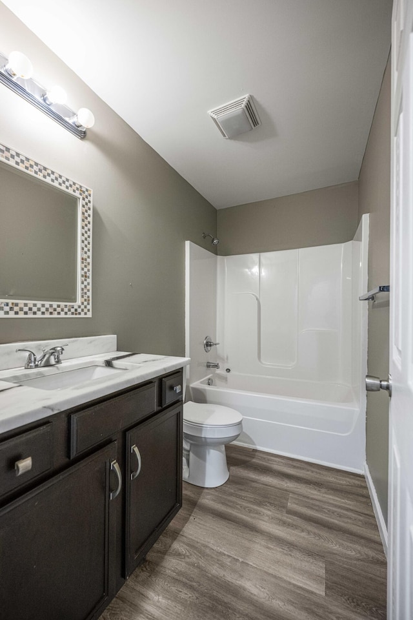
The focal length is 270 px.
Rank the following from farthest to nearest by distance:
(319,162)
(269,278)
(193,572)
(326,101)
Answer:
(269,278) > (319,162) > (326,101) > (193,572)

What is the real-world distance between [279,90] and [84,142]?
117 centimetres

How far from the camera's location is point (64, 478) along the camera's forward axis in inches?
31.4

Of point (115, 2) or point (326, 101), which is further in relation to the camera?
point (326, 101)

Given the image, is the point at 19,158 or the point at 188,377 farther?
the point at 188,377

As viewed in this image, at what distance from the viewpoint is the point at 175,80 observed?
1.50m

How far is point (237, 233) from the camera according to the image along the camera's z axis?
3215 mm

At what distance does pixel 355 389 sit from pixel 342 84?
2.16 metres

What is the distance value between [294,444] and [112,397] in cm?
174

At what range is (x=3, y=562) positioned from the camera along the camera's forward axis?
65cm

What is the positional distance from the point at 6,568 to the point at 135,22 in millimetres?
2022

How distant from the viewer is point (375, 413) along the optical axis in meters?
1.65

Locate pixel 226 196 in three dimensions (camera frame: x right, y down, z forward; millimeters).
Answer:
(219, -1261, 2963)

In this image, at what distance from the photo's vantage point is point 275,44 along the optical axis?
4.29ft

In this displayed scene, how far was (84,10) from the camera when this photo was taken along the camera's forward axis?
3.83 ft

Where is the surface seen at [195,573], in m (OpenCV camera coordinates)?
(-0.05, 1.17, 1.18)

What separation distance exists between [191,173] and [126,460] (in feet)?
7.64

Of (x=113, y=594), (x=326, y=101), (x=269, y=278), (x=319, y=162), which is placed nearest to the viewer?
(x=113, y=594)

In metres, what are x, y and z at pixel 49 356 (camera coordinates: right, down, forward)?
(-0.72, 0.21, 1.21)

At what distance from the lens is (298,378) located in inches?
112

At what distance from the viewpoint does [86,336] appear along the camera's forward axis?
4.90 feet

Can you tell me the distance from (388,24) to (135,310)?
1.97 meters
